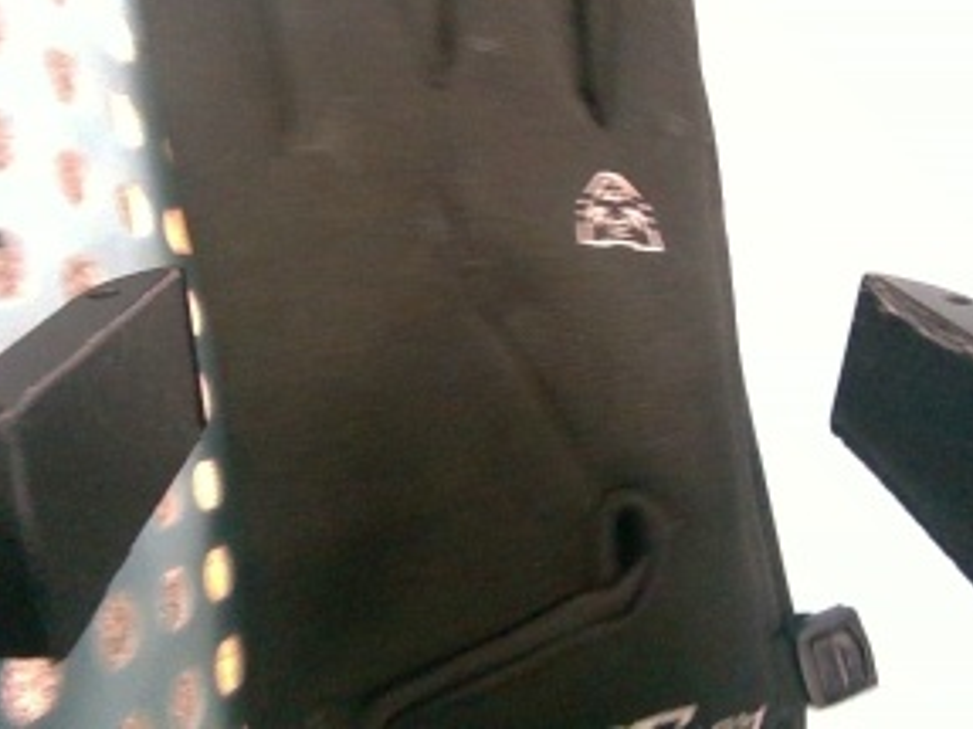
From where the picture was taken, the basket is about eleven centimetres away.
The estimated depth of the black glove from the camera is eleven centimetres.
From the viewpoint of this photo, the small pale logo is twelve centimetres away.
